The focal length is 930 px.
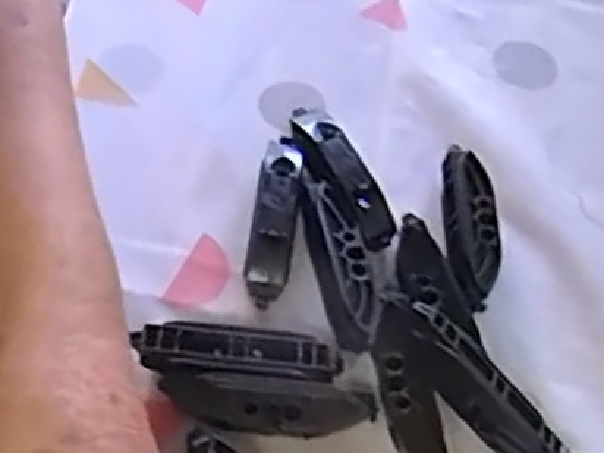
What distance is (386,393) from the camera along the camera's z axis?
1.196 feet

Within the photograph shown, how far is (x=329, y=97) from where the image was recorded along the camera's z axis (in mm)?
454

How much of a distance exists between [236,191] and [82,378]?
0.608ft

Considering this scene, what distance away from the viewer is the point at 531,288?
40.9 centimetres

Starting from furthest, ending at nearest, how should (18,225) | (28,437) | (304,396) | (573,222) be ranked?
(573,222), (304,396), (18,225), (28,437)

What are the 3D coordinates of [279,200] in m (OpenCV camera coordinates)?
(-0.010, -0.011, 0.402)

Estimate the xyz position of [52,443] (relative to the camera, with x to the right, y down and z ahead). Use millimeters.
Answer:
(-63, 55, 230)

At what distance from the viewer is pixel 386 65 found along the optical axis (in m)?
0.467

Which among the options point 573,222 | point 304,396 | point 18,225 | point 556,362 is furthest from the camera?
point 573,222

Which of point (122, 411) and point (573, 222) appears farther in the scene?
point (573, 222)

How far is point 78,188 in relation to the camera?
11.38 inches

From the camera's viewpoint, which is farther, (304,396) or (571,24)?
(571,24)

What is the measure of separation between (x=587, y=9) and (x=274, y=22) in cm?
16.4

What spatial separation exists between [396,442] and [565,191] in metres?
0.151

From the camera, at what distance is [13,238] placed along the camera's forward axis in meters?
0.270

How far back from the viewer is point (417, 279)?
388 millimetres

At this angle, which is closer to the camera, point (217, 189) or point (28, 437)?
point (28, 437)

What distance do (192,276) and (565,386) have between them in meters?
0.159

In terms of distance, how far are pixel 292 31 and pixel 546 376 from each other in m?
0.211

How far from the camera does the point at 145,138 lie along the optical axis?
430 mm

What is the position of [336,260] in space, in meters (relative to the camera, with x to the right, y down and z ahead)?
(0.014, 0.014, 0.390)

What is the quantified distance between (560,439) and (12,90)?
241mm

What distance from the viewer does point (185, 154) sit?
42.7 cm
